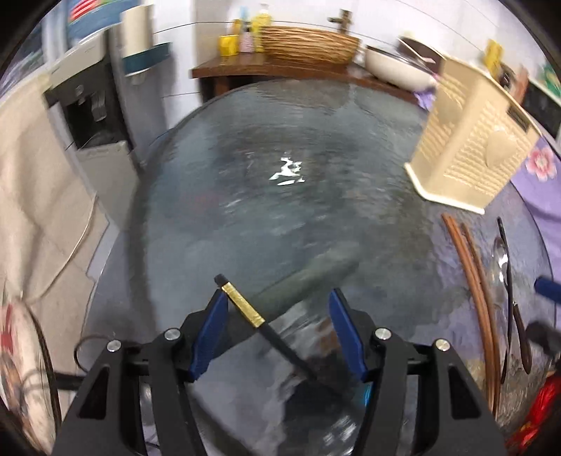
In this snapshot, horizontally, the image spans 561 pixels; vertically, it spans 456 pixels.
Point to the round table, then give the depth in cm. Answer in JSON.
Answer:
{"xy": [245, 182], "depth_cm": 18.9}

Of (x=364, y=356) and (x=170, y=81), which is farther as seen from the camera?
(x=170, y=81)

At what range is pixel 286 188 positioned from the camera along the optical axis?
18.7 centimetres

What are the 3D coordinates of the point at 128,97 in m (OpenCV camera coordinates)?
(-0.487, -0.450, 0.447)

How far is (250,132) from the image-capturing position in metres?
0.244

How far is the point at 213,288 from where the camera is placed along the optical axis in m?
0.133

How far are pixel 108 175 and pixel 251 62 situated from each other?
26.82 inches

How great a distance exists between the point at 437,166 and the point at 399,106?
0.374 metres

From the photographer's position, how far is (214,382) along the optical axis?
0.100m

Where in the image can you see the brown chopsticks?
(471,280)

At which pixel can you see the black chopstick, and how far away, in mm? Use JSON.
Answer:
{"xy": [280, 345], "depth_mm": 116}

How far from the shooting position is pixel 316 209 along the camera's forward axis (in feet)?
0.578

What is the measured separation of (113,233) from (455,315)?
4.154ft

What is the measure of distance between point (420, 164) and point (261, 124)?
0.208 m

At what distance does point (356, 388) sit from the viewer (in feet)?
0.328

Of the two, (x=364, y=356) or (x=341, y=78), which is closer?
(x=364, y=356)

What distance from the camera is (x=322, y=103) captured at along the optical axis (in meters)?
0.328

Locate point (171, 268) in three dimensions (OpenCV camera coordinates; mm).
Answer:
(-77, 22, 138)

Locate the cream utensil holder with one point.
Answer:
(470, 154)

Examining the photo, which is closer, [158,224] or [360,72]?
[158,224]

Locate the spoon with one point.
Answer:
(501, 253)

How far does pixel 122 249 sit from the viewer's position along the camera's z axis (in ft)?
2.854
